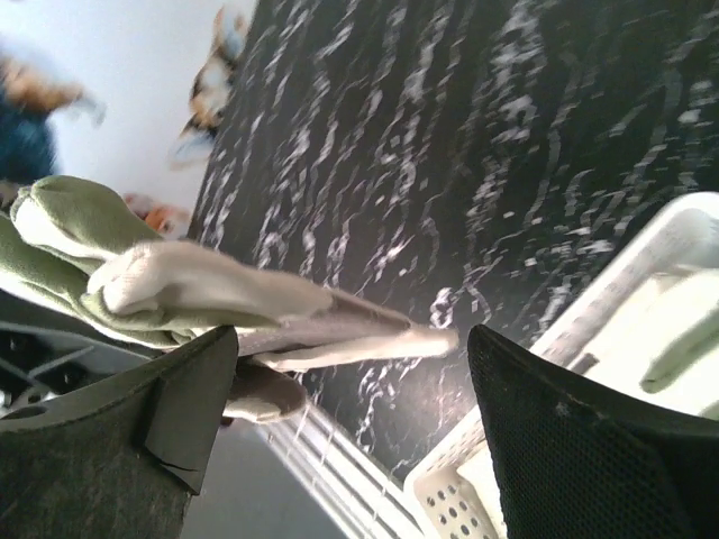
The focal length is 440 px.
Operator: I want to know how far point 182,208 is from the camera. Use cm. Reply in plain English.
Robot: The camera is 84.1 cm from point 182,208.
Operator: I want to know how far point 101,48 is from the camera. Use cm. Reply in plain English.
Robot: The camera is 65.7 cm from point 101,48.
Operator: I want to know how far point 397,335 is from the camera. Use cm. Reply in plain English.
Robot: The camera is 19.0 cm from point 397,335.
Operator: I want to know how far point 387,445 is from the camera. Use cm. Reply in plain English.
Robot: The camera is 46.5 cm from point 387,445.
